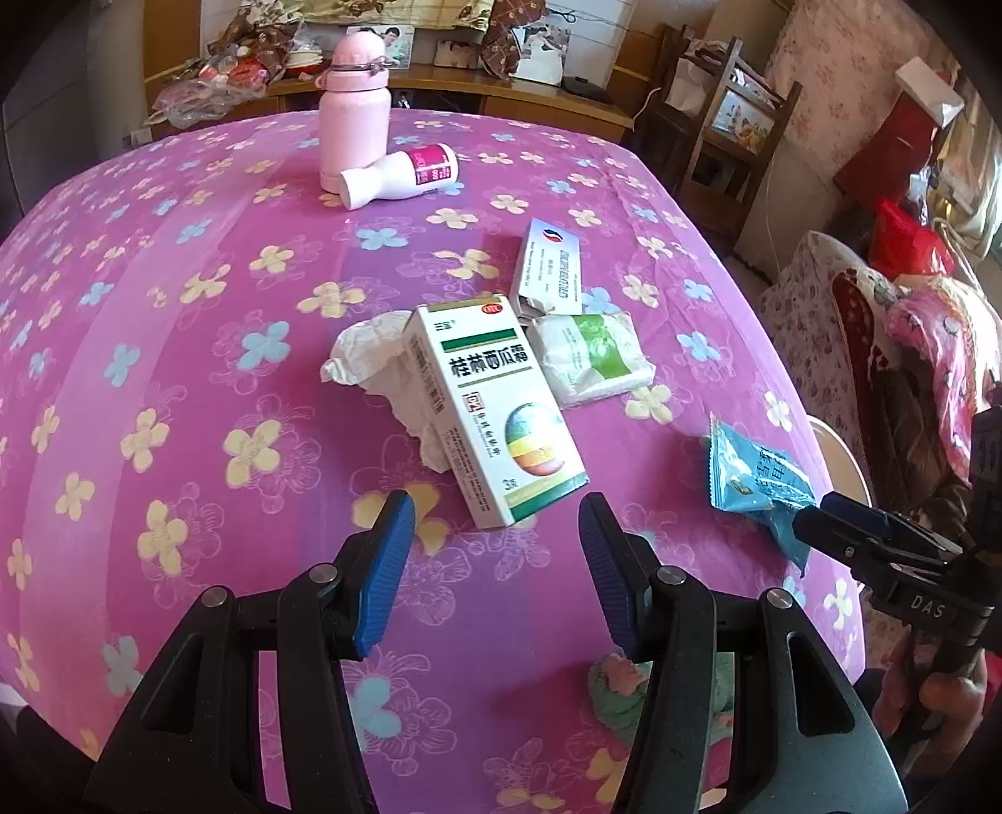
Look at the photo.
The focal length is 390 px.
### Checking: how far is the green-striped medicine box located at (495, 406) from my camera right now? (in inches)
6.5 inches

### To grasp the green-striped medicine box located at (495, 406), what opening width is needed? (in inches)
2.2 inches

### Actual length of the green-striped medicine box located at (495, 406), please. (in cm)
10.0 centimetres

